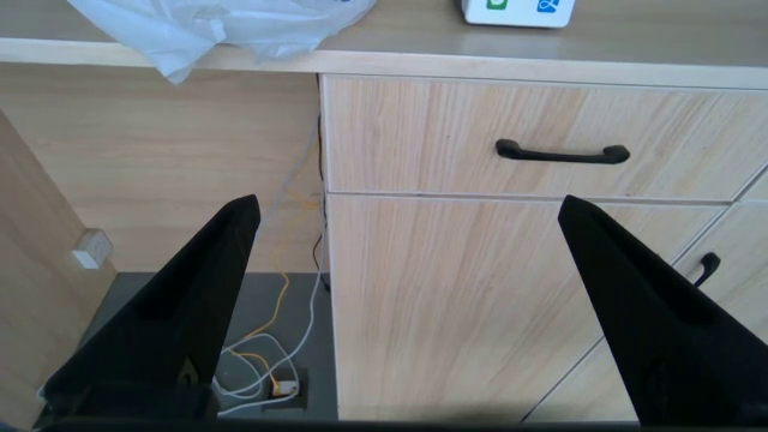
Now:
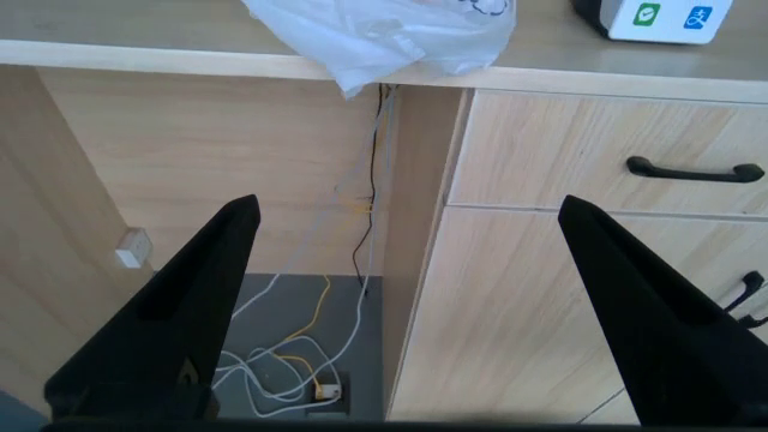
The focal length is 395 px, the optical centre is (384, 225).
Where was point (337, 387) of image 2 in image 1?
[295, 383]
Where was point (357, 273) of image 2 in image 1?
[317, 269]
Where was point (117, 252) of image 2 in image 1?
[73, 253]
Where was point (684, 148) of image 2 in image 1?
[552, 130]
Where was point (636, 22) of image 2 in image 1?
[489, 6]
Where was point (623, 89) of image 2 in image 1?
[468, 71]
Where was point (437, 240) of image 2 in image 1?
[329, 228]
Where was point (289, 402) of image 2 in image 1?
[246, 399]
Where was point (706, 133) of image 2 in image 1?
[568, 115]
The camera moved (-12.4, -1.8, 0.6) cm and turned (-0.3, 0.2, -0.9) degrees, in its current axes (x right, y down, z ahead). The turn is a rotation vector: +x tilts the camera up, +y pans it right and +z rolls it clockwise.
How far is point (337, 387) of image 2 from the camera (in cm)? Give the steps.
Same point in image 1: (295, 383)
Lens distortion: small
With the camera's turn undone = (295, 383) rotated by (0.3, -0.2, 0.9) degrees = (291, 379)
Shift in x = 291 - 337 = -46 px
Pixels from centre = 291 - 384 = -93 px
Depth = (focal length · move right - pixels from centre · move ahead) / shift = (395 · (-12.4) - (-93) · 0.6) / (-46) = (-4898 - (-55.8)) / (-46) = -4842.2 / (-46) = 105.3 cm
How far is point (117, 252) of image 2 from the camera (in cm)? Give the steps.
Same point in image 1: (73, 253)
Lens distortion: small
With the camera's turn undone = (73, 253) rotated by (0.3, -0.2, 0.9) degrees = (70, 246)
Shift in x = 70 - 117 = -47 px
Pixels from centre = 70 - 384 = -314 px
Depth = (focal length · move right - pixels from centre · move ahead) / shift = (395 · (-12.4) - (-314) · 0.6) / (-47) = (-4898 - (-188.4)) / (-47) = -4709.6 / (-47) = 100.2 cm
